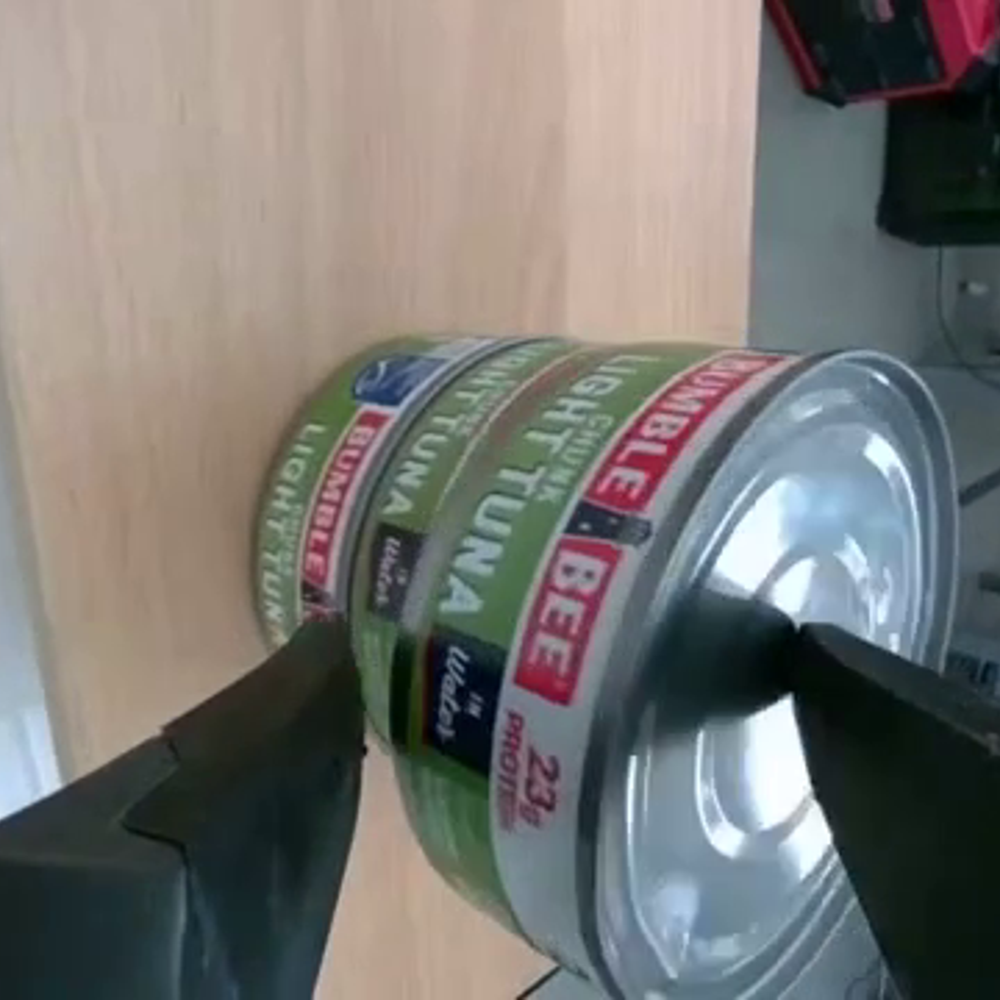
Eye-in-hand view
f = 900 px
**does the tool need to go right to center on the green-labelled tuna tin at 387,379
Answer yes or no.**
no

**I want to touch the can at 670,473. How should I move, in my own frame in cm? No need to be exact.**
1 centimeter to the right, 2 centimeters up and 0 centimeters forward

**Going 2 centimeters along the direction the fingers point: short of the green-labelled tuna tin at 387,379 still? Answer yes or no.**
yes

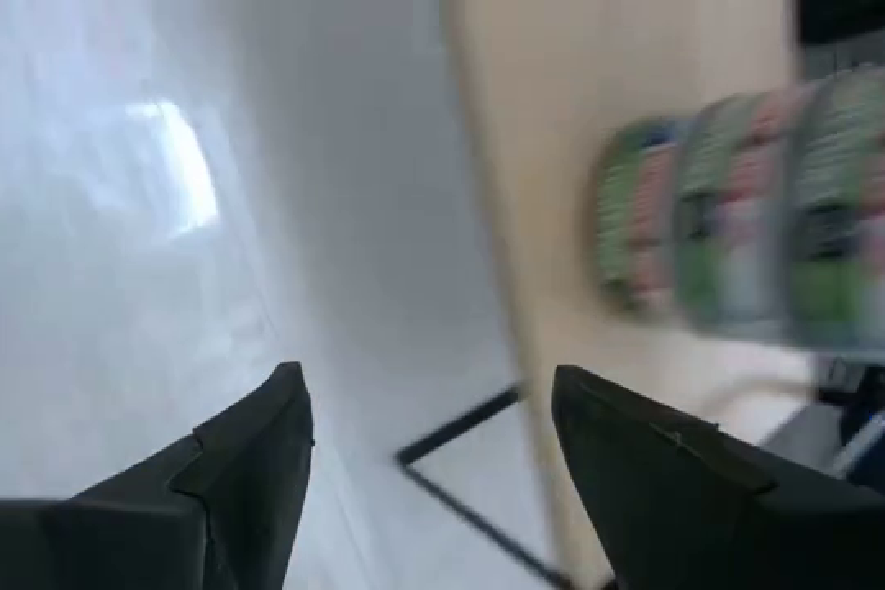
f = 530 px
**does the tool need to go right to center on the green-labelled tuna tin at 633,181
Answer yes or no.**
yes

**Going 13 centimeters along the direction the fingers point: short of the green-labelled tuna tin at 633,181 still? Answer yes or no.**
no

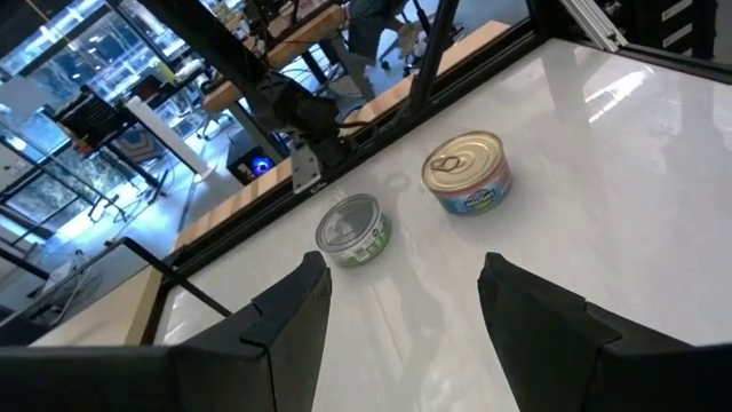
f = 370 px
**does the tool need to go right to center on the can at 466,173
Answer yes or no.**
yes

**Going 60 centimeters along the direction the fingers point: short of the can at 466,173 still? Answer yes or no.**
no

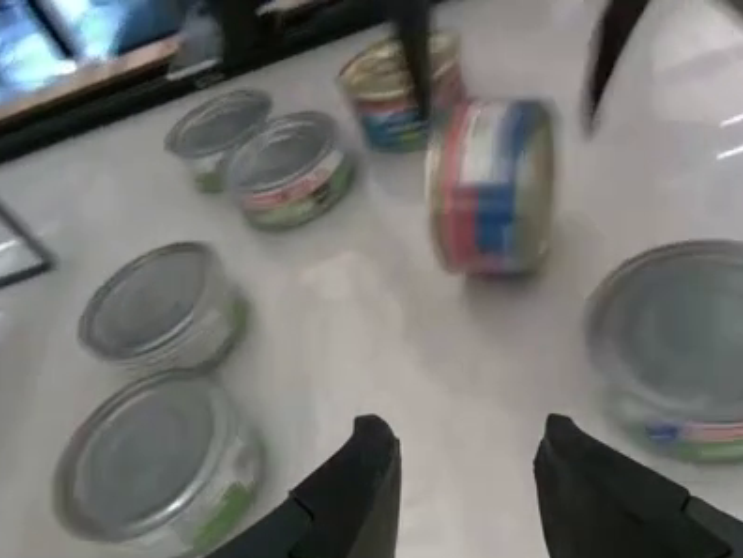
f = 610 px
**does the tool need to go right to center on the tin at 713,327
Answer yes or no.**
yes

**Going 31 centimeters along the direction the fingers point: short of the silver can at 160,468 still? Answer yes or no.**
no

